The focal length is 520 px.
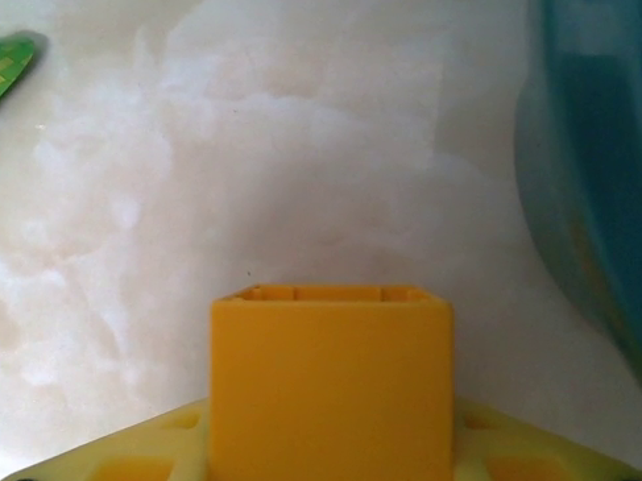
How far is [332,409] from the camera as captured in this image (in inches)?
2.54

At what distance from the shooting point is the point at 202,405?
86 millimetres

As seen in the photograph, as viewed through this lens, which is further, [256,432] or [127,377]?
[127,377]

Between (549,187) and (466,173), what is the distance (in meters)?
0.015

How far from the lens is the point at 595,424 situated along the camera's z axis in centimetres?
9.3

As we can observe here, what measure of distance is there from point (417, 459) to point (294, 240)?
0.162 feet

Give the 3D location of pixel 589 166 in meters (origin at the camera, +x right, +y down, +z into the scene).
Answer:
(0.048, -0.013, 0.090)

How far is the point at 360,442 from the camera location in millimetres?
64

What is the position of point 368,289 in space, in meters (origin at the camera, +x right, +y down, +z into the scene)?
(0.009, 0.009, 0.094)

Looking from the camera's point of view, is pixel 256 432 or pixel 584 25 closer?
pixel 256 432

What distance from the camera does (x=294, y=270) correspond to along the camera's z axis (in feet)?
0.332

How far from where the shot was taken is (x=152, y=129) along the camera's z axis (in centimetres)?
10.6

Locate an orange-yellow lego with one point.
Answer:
(328, 396)

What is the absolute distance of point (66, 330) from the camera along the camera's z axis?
0.108 m

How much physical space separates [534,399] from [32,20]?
0.420ft

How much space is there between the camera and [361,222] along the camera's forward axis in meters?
0.100

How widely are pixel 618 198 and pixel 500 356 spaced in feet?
0.114
